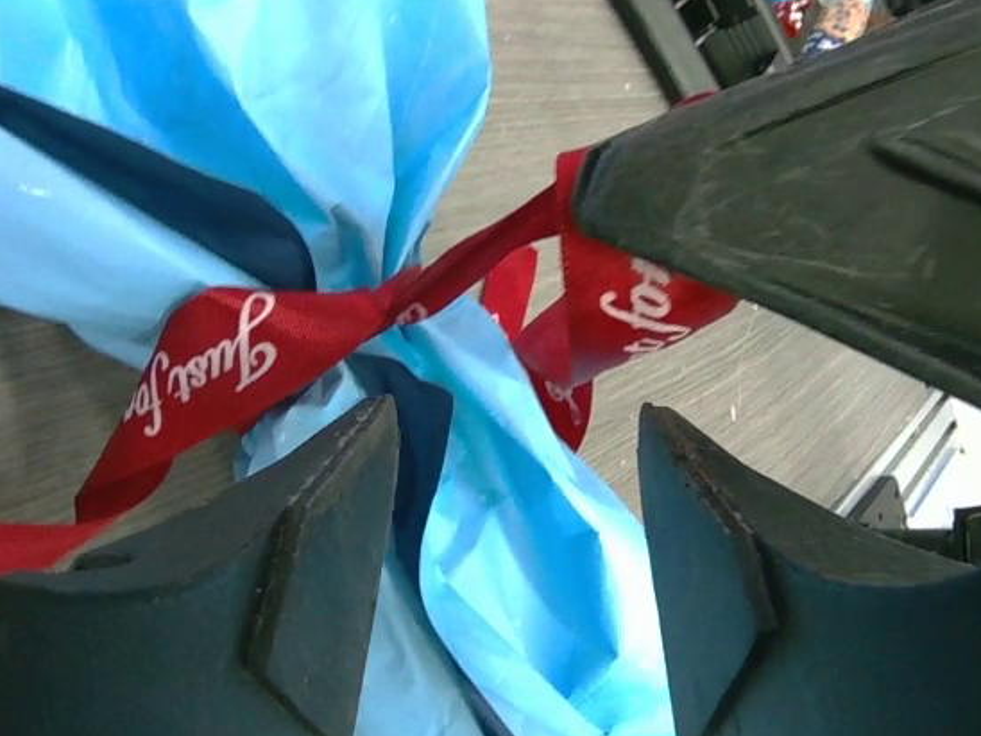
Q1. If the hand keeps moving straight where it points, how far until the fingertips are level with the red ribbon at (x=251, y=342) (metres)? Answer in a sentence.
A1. For the fingertips to be even with the red ribbon at (x=251, y=342), the arm must advance 0.008 m.

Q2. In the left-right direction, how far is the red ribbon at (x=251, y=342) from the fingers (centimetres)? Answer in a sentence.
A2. The lateral offset of the red ribbon at (x=251, y=342) from the gripper fingertips is 4.8 cm to the left.

